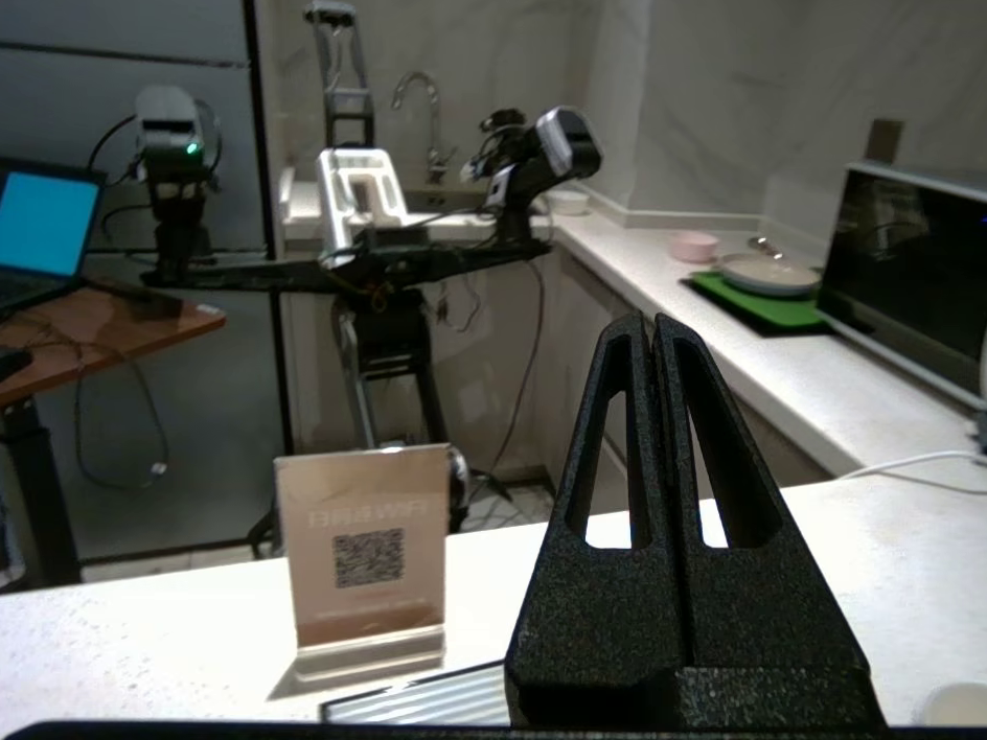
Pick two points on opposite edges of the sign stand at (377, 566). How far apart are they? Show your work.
True span ≈ 9.8 cm
Opposite edges: (289, 573), (445, 561)
Span in the image = √((445 − 289)² + (573 − 561)²) = 156 px
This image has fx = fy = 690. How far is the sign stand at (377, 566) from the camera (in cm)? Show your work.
Depth = focal length × true span ÷ span in the image = 690 × 9.8 ÷ 156 = 43.3 cm
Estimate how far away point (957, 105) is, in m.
1.27
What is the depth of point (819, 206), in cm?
165.8
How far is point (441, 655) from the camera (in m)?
0.47
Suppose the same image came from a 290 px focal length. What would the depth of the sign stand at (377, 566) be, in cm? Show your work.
Depth = focal length × true span ÷ span in the image = 290 × 9.8 ÷ 156 = 18.2 cm
